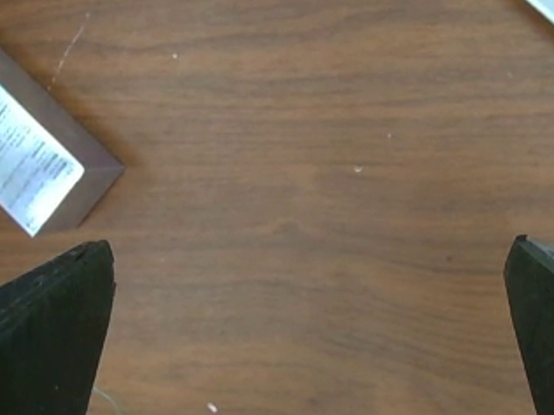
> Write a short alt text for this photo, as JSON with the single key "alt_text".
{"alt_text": "Two dark gripper fingers over a brown wood-grain surface, with a brown box bearing a white label at the left"}
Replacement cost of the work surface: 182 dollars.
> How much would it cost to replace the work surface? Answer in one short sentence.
Replacing the work surface would cost 182 dollars.
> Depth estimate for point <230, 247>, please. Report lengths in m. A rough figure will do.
Roughly 0.34 m from the viewpoint.
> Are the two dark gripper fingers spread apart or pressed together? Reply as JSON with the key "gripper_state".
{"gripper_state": "spread apart"}
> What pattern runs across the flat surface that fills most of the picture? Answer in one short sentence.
The surface has a streaky brown wood-grain pattern.
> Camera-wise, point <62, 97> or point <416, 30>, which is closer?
Point <416, 30>, by the look of it.
